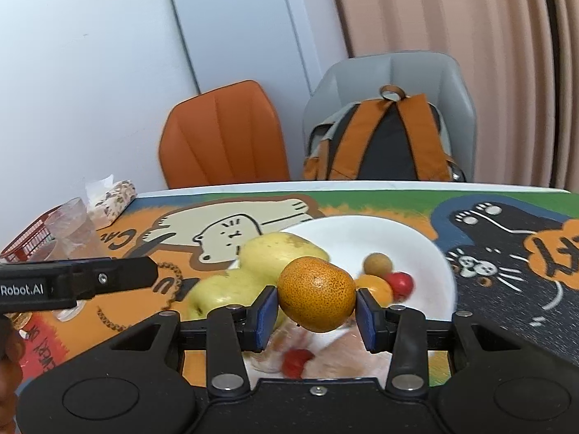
> Which sits closer to the camera, the orange located at (x=315, y=290) or the white fridge, in this frame?
orange
> What is the direct line distance between the white fridge located at (x=258, y=15) and the small red fruit located at (x=402, y=283), in inches? Leave out the unit.
41.6
> Grasp planning: width of the orange located at (x=315, y=290), in inches? Leave out the unit.
1.4
